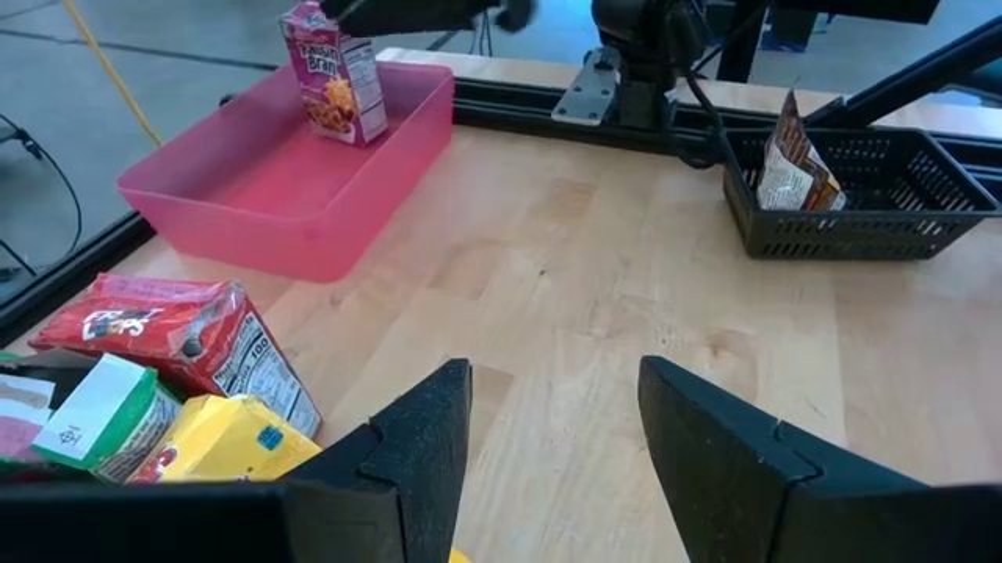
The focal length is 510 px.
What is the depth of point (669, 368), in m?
0.10
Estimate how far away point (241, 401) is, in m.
0.17
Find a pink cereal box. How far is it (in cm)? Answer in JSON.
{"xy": [332, 55], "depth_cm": 45.4}
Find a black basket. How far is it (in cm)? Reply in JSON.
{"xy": [882, 158], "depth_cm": 40.6}
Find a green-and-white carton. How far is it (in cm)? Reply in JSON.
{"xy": [99, 437], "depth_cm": 15.9}
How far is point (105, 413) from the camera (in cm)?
16.2
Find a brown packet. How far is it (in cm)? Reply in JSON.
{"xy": [799, 186], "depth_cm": 34.3}
